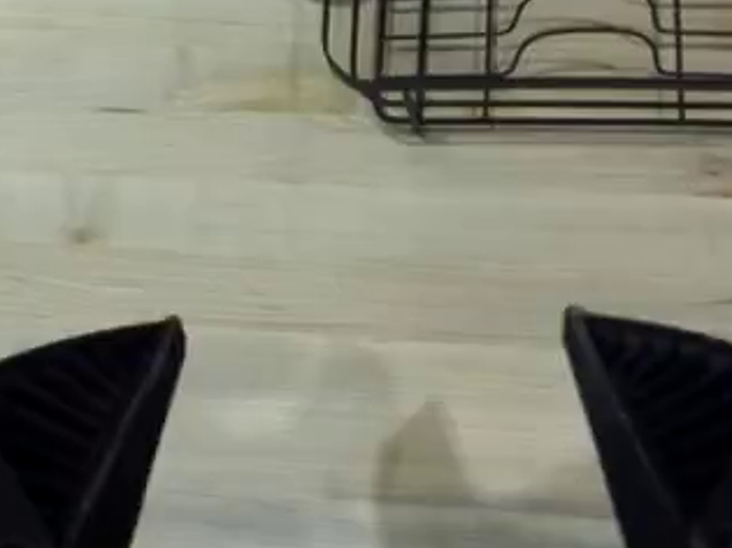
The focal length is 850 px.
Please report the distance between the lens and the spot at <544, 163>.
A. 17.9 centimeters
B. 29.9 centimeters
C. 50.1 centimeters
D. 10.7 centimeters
C
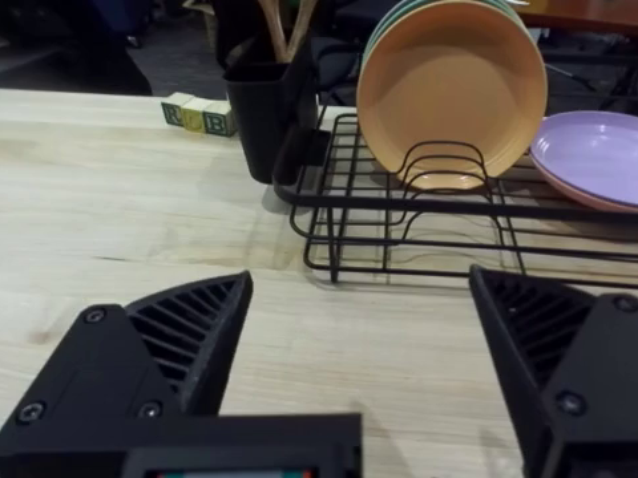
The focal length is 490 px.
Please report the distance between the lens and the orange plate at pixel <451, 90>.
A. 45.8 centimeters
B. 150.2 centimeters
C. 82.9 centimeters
A
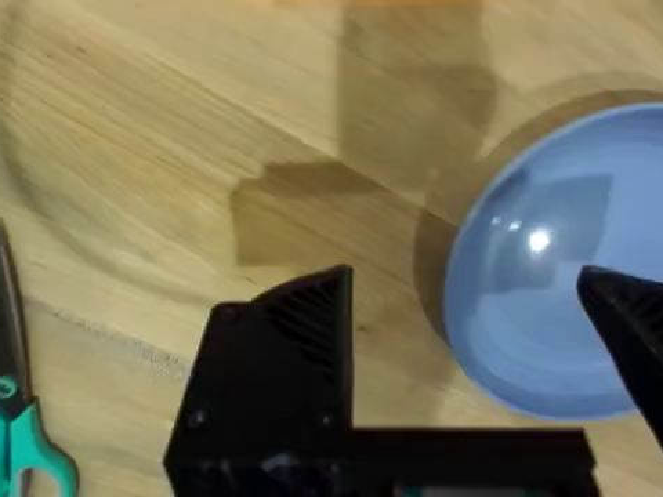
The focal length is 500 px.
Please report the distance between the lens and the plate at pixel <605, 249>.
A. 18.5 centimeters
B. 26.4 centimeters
B
